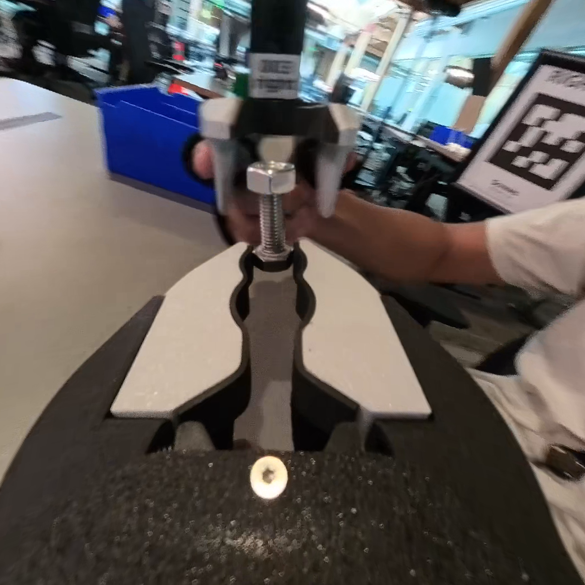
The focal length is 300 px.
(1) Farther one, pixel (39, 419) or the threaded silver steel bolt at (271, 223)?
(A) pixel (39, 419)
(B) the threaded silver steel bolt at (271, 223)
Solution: (B) the threaded silver steel bolt at (271, 223)
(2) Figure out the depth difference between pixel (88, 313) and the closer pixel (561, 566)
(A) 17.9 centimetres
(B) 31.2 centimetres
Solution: (A) 17.9 centimetres
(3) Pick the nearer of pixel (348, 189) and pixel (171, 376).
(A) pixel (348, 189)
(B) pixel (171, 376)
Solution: (B) pixel (171, 376)
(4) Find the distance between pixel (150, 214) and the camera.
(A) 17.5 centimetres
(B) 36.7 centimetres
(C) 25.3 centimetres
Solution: (B) 36.7 centimetres
